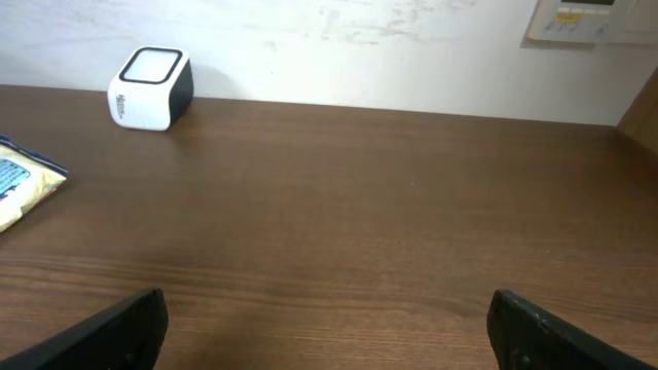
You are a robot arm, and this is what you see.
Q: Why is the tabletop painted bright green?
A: It isn't green; it's brown.
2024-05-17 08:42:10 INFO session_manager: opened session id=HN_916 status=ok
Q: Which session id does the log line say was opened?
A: HN_916
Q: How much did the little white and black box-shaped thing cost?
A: The photo can't tell me that.
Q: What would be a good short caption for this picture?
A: A mostly empty brown tabletop by a pale wall
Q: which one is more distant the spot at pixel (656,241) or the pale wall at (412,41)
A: the pale wall at (412,41)
